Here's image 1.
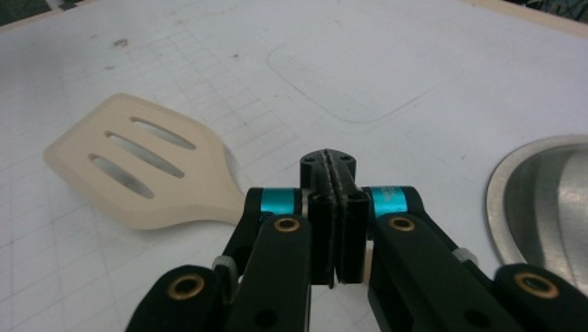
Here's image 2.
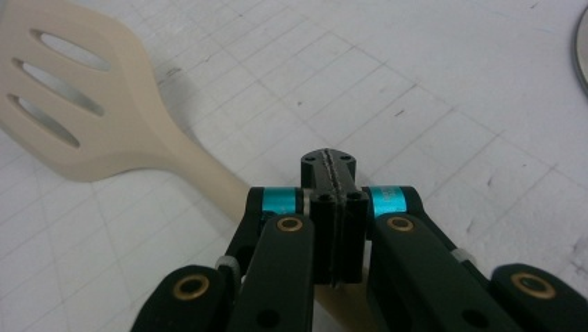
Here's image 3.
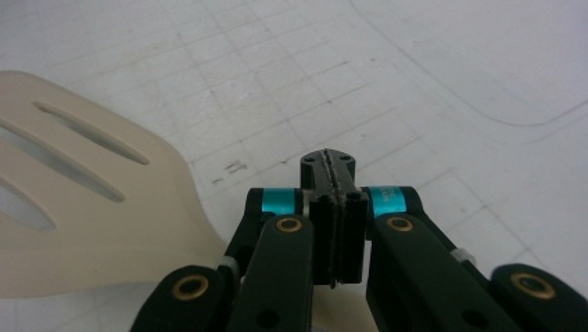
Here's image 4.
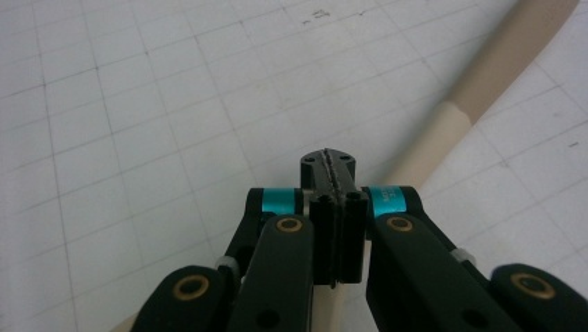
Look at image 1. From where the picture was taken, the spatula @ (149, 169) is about 0.178 m away.
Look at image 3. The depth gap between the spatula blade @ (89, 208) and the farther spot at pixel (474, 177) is 0.029 m.
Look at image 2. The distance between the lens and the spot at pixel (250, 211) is 0.076 m.
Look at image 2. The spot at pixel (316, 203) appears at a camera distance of 0.071 m.
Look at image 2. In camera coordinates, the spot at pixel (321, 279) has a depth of 0.076 m.
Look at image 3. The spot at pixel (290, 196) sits 0.077 m from the camera.
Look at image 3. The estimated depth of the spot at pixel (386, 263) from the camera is 0.060 m.
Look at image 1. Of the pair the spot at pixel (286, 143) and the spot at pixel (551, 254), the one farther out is the spot at pixel (286, 143).
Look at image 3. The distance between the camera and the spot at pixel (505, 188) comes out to 0.122 m.
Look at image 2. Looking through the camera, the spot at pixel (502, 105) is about 0.118 m away.
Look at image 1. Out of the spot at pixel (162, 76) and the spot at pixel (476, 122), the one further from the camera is the spot at pixel (162, 76).
